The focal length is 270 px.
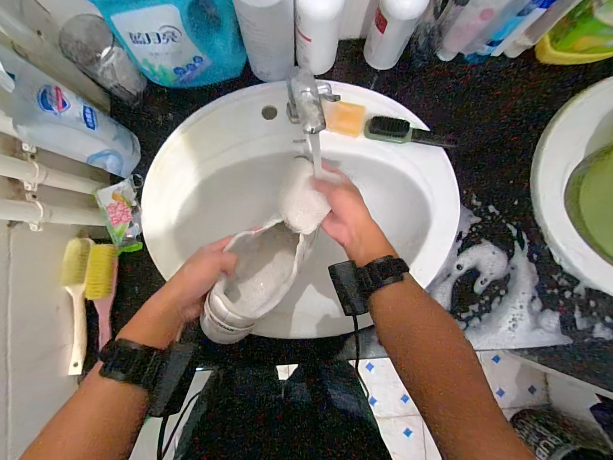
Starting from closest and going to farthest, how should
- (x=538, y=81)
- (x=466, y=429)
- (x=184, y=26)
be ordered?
1. (x=466, y=429)
2. (x=184, y=26)
3. (x=538, y=81)

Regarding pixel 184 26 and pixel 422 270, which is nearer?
pixel 184 26

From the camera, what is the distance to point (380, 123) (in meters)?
0.466

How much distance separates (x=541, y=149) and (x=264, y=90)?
1.677ft

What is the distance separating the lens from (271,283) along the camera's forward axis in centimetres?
43.1

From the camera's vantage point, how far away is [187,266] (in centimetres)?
32.6

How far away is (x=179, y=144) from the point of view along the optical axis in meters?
0.461

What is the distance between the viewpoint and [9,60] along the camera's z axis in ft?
0.949

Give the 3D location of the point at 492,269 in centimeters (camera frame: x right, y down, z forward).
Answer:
(33.8, 7.1, 48.8)

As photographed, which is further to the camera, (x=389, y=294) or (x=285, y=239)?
(x=285, y=239)

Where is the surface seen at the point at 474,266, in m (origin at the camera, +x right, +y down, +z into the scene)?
(0.306, 0.066, 0.489)

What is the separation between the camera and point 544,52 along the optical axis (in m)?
0.469

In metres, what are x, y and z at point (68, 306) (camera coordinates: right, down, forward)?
(-0.385, 0.124, 0.434)

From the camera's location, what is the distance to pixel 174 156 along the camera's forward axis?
46.2 cm

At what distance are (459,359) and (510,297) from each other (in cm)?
28.2

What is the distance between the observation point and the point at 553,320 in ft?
1.602

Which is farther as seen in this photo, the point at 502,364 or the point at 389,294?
the point at 502,364

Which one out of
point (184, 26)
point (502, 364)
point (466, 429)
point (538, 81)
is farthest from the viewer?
point (502, 364)

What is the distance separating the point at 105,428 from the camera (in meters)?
0.257

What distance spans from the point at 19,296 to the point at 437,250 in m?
0.641

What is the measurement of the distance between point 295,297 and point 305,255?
10.9 cm

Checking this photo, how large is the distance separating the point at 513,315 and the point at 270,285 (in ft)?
1.448

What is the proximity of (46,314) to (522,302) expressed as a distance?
2.584ft
